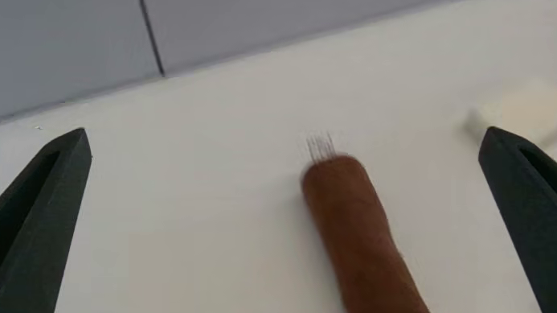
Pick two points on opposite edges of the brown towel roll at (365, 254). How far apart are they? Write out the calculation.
Actual size: about 5.0 cm
Edges: (333, 268), (393, 242)
Size in the image = sqrt((393 - 333)^2 + (268 - 242)^2) = 65 px
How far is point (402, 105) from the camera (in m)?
0.53
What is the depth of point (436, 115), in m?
0.52
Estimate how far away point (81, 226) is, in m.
0.48
